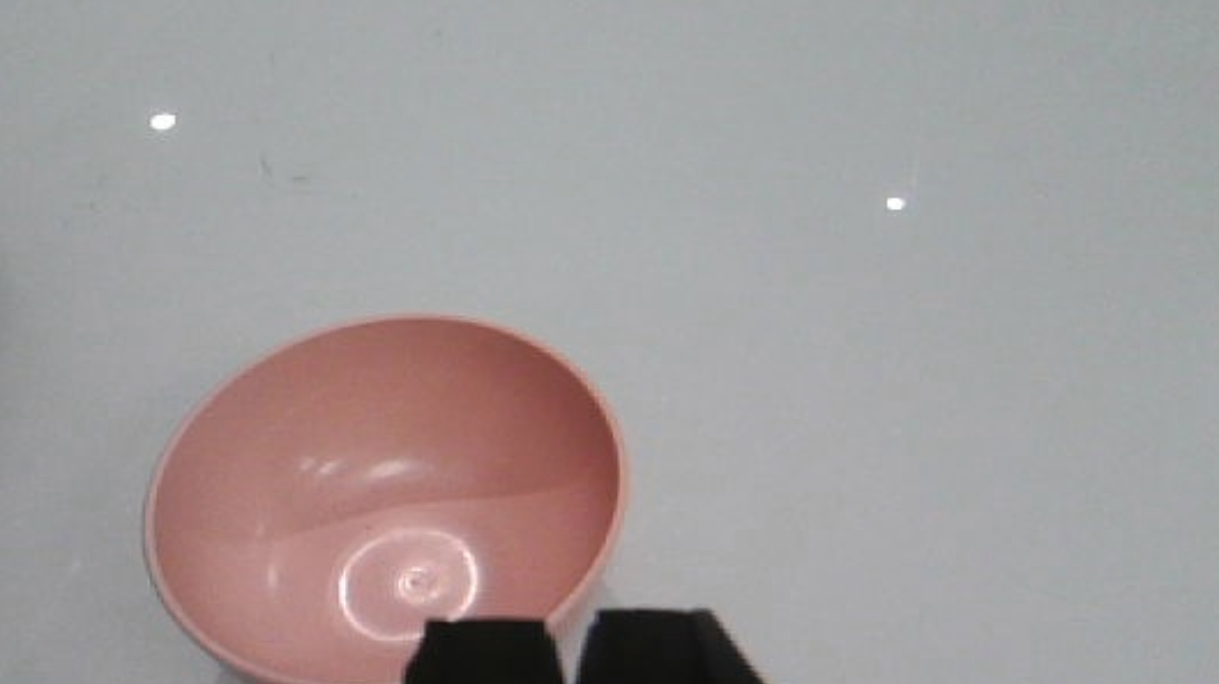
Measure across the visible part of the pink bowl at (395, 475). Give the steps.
Real size: about 13.0 cm
Edges: (161, 591), (609, 410)
Size in pixels = sqrt((609 - 161)^2 + (591 - 410)^2) = 483 px
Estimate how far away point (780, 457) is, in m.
0.396
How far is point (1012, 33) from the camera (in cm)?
58.1
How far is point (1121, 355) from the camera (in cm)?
42.2
